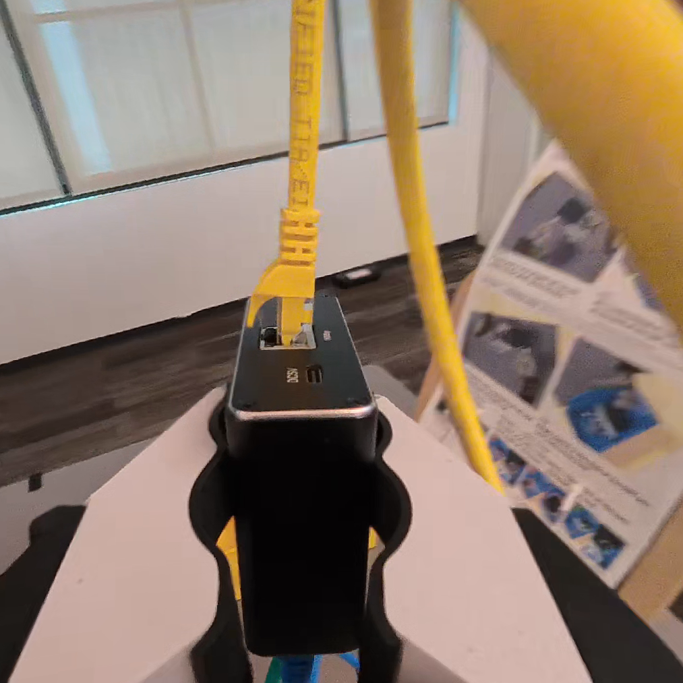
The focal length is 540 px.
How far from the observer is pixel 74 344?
9.991 feet

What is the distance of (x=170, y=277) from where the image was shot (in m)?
3.075

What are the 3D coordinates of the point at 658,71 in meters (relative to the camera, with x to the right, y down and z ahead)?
(0.020, -0.017, 0.040)

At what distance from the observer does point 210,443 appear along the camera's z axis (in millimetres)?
107

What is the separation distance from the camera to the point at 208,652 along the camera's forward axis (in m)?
0.063

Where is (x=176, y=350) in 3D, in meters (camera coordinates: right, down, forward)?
(-0.906, 0.077, 2.918)

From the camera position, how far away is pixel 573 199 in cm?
52.8

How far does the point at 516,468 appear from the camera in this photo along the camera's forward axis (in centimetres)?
52.5

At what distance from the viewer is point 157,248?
2.995 meters

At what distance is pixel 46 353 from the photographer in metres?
2.987

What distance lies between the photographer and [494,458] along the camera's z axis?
55.1 cm

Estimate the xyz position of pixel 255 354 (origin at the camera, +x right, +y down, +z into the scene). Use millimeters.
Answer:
(-20, 4, 119)
